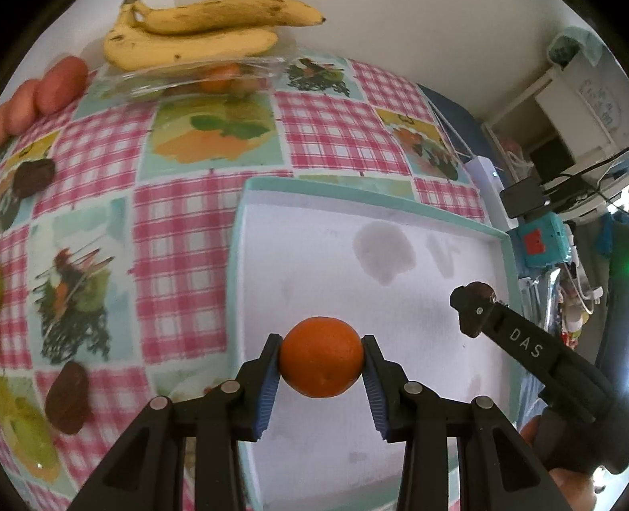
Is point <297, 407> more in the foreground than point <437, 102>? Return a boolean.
True
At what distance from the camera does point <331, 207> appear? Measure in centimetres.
I'd estimate 18.0 centimetres.
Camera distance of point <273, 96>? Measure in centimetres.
21.4 centimetres or so.
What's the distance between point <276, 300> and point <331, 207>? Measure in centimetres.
Best guess: 7.9 centimetres.
